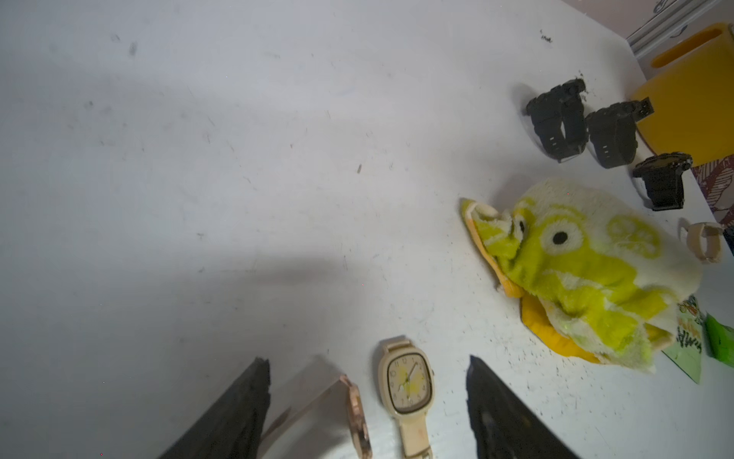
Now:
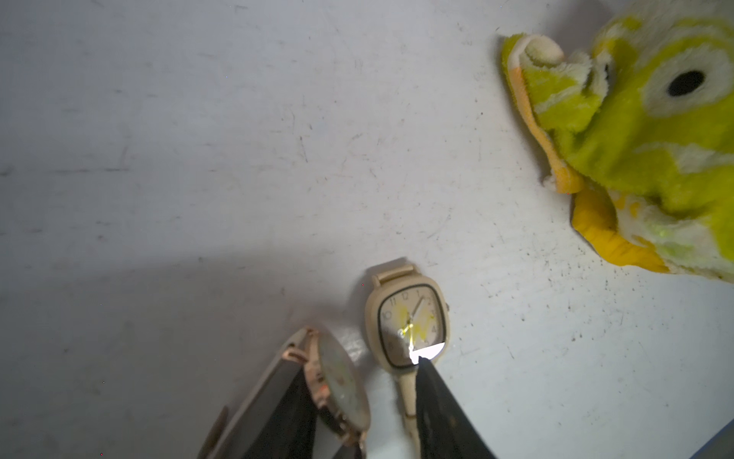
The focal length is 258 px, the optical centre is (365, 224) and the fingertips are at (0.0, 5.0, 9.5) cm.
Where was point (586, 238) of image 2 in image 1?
[533, 331]
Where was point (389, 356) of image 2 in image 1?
[394, 404]
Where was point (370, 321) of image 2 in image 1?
[381, 377]
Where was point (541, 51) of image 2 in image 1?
[484, 210]
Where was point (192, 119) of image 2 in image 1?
[290, 245]
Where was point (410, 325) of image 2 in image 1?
[408, 382]
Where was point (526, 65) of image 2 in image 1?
[475, 218]
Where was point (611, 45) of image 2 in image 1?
[522, 211]
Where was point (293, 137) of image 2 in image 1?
[340, 255]
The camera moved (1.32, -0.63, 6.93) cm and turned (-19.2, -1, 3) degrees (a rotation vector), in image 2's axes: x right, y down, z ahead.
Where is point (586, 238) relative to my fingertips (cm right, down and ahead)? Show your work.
In image 1: (533, 331)
Lens distortion: small
Corrected for the turn = (533, 331) rotated by (19.2, 1, -3) degrees = (530, 231)
Parallax in x = 530 - 586 = -56 px
Pixels from centre = 530 - 365 = 165 px
Depth = (focal length × move right - pixels from centre × move ahead) / parallax = (258 × 1.32 - 165 × 6.93) / (-56) = (340.56 - 1143.45) / (-56) = -802.89 / (-56) = 14.3 cm
Right of the camera = (x - centre x) × depth / focal length = (586 - 365) × 14.3 / 258 = 12.2 cm
Down from the camera = (y - centre y) × depth / focal length = (238 - 224) × 14.3 / 258 = 0.8 cm
From the fingertips = (right, down, depth) - fingertips = (12.2, 0.8, 14.3) - (0.0, 5.0, 9.5) = (12.2, -4.2, 4.8) cm
Would closing now pinch that exact spot? no
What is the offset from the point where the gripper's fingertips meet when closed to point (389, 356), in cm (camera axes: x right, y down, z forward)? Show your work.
In image 1: (394, 404)
Lens distortion: small, but non-square pixels can throw off triangulation
Depth by eye ≈ 9.7 cm
Right of the camera ≈ 0.9 cm
Down from the camera ≈ 4.7 cm
From the fingertips = (right, down, depth) - fingertips = (0.9, 4.7, 9.7) - (0.0, 5.0, 9.5) = (0.9, -0.3, 0.2) cm
Would closing now pinch that exact spot? yes
